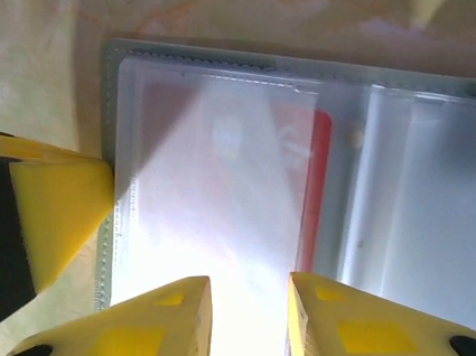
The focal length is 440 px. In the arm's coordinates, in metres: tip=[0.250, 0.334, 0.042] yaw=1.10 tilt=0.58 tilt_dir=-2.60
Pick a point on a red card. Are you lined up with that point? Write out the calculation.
Red card: at (315, 180)
Spot straight below the gripper: (293, 253)
Gap right in the picture ~ 0.007 m
Gap up in the picture ~ 0.020 m
Picture right, in the arm's axes = (cos(yaw), sin(yaw)) = (cos(1.10), sin(1.10)) = (0.454, 0.891)
Picture up, in the arm's axes = (-sin(yaw), cos(yaw)) = (-0.891, 0.454)
Move = gap right * picture right + gap up * picture up = 0.007 * (0.454, 0.891) + 0.020 * (-0.891, 0.454) = (-0.015, 0.015) m
New position = tip + move = (0.250, 0.334) + (-0.015, 0.015) = (0.235, 0.349) m
Distance to move = sqrt((-0.015)**2 + 0.015**2) = 0.021 m
Lined up (within 0.02 m)? 0.021 >= 0.02, so no
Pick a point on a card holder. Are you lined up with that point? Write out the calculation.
Card holder: at (474, 214)
Spot straight below the gripper: (293, 253)
Gap right in the picture ~ 0.041 m
Gap up in the picture ~ 0.016 m
Picture right, in the arm's axes = (cos(yaw), sin(yaw)) = (cos(1.10), sin(1.10)) = (0.454, 0.891)
Picture up, in the arm's axes = (-sin(yaw), cos(yaw)) = (-0.891, 0.454)
Move = gap right * picture right + gap up * picture up = 0.041 * (0.454, 0.891) + 0.016 * (-0.891, 0.454) = (0.004, 0.044) m
New position = tip + move = (0.250, 0.334) + (0.004, 0.044) = (0.254, 0.378) m
Distance to move = sqrt(0.004**2 + 0.044**2) = 0.044 m
Lined up (within 0.02 m)? 0.044 >= 0.02, so no
